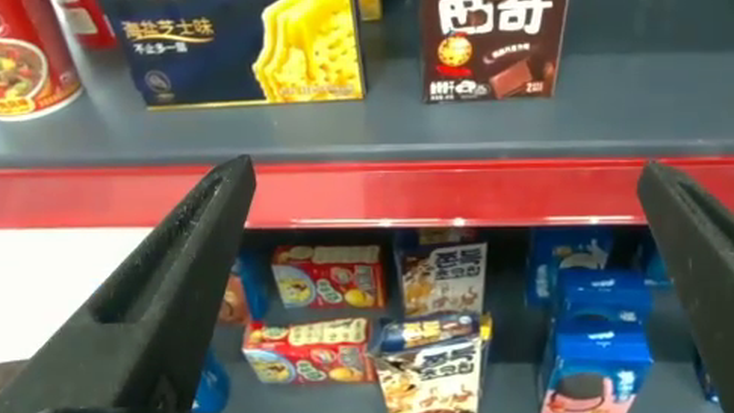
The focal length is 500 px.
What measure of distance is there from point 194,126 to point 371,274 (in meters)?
0.352

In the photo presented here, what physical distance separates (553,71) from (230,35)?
0.667ft

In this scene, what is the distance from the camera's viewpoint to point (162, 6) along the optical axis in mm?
306

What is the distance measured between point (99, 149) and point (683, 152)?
0.354 m

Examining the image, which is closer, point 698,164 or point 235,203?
point 235,203

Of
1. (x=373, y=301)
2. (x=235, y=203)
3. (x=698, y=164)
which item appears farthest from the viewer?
(x=373, y=301)

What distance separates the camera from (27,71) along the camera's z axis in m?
0.345

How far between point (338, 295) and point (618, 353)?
1.118 feet

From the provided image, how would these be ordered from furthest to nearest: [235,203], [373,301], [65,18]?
[373,301], [65,18], [235,203]

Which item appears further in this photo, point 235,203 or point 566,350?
point 566,350

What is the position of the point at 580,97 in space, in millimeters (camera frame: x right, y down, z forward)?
(143, -73, 326)

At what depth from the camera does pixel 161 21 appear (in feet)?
1.025

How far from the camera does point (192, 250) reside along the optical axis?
0.316 feet

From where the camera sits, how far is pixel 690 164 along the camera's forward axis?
28.0cm

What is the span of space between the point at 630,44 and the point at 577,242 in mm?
271

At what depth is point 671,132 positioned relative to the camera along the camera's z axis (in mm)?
290

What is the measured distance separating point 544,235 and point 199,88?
1.412ft

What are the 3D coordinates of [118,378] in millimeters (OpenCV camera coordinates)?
(-34, 24, 72)

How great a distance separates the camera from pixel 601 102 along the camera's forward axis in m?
0.321

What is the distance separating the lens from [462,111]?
324 mm

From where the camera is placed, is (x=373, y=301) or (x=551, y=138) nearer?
(x=551, y=138)

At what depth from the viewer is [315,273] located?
644 mm

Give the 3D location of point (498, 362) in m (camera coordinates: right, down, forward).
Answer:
(0.160, 0.188, 0.601)
